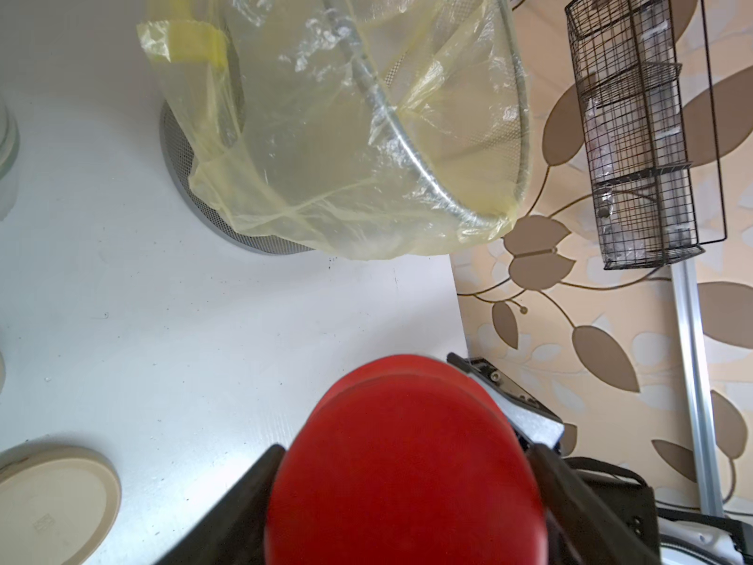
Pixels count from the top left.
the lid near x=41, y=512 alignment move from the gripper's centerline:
0.265 m left, 0.153 m down
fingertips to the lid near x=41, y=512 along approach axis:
0.070 m
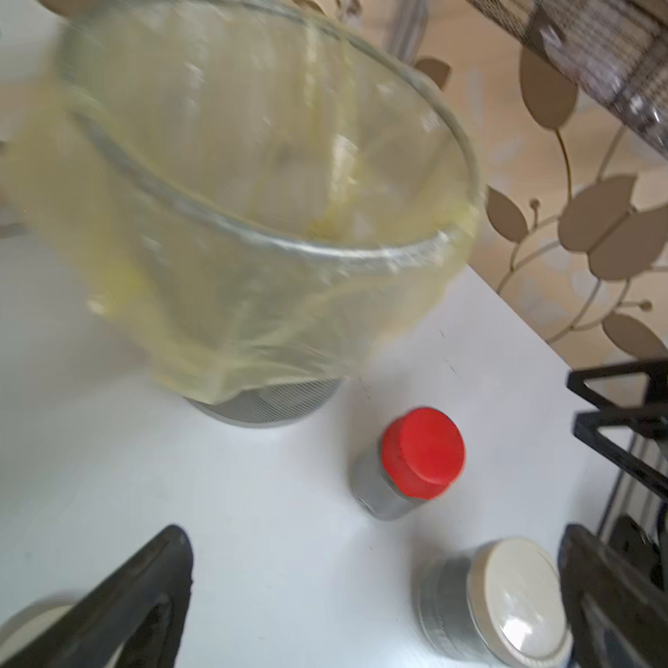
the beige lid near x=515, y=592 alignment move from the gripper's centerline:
0.104 m right, 0.198 m down
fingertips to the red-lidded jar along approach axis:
0.160 m
